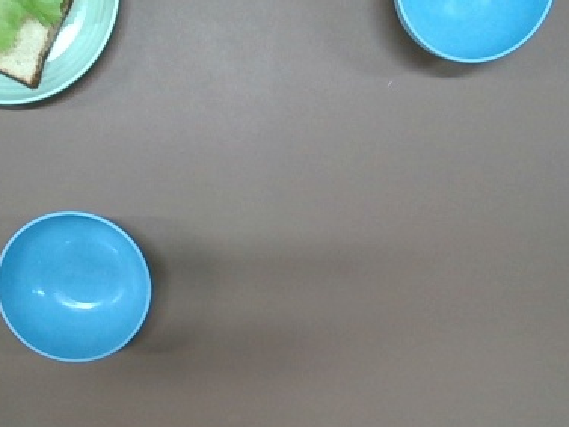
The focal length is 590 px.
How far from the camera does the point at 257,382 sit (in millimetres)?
575

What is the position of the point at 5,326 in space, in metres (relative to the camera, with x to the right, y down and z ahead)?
(-0.269, 0.108, 0.532)

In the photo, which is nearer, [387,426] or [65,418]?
[65,418]

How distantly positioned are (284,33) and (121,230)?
0.743ft

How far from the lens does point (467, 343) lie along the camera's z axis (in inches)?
23.64

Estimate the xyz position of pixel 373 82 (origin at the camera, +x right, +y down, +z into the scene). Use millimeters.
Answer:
(79, -119, 553)

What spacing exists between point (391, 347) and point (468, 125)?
22.5 cm

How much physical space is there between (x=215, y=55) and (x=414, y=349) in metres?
0.343

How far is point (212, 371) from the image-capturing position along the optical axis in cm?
56.7

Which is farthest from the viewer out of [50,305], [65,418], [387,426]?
[387,426]

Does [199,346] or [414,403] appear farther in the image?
[414,403]

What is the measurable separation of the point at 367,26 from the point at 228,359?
0.337 m

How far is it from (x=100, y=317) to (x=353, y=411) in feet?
0.893

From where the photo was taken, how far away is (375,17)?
0.546m

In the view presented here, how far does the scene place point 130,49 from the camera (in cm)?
51.9

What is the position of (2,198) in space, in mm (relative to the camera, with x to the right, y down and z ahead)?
(-260, -15, 518)

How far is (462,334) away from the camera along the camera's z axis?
598mm

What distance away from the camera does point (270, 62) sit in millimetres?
538

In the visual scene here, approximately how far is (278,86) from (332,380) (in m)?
0.291

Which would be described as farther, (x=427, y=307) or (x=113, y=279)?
(x=427, y=307)

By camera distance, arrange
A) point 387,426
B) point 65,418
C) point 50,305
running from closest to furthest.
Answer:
point 50,305 < point 65,418 < point 387,426

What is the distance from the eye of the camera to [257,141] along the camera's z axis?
0.545 m

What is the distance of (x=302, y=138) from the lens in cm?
55.1
